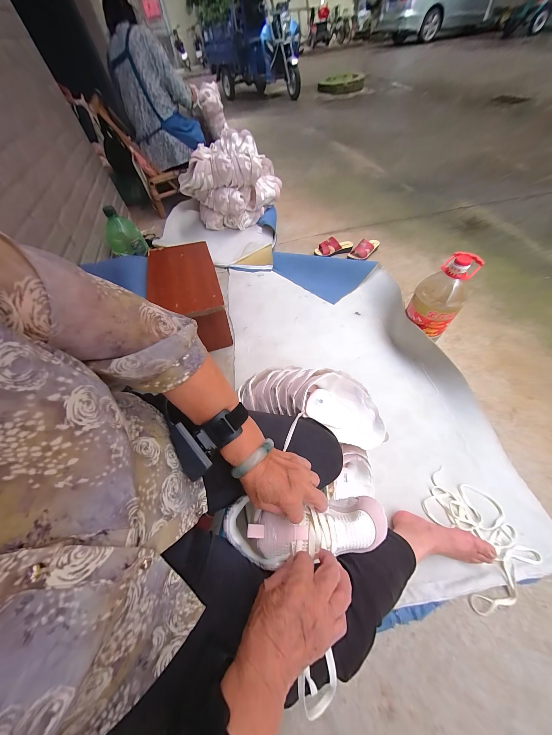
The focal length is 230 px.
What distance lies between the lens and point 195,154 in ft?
4.066

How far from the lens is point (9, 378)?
0.136 metres

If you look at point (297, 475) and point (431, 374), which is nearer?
point (297, 475)

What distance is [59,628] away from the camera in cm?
14.0

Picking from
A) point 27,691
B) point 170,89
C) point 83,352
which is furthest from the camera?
point 170,89

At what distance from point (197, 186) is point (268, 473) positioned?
155.4cm

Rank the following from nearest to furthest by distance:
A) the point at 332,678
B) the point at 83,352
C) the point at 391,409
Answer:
the point at 83,352 → the point at 332,678 → the point at 391,409

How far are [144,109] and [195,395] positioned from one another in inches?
74.44

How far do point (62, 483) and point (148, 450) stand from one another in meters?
0.113

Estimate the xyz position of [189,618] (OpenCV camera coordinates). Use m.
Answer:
(-0.093, 0.271, 0.253)

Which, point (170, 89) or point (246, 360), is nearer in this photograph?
point (246, 360)

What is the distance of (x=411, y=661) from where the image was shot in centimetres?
48.9

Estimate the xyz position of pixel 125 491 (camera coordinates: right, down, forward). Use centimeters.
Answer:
(-11.8, 9.7, 18.3)

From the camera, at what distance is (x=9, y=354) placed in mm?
137

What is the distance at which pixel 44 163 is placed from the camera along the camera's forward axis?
2.807 feet

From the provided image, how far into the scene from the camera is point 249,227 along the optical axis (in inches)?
57.52

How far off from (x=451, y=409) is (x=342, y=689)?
73.9 cm

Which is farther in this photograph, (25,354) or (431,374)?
(431,374)

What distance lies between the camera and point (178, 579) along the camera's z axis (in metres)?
0.243

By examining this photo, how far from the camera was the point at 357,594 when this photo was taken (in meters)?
0.319

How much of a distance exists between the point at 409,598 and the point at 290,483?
54.3cm

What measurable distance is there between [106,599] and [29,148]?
4.277ft

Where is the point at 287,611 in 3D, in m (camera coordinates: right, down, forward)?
(0.012, 0.237, 0.228)
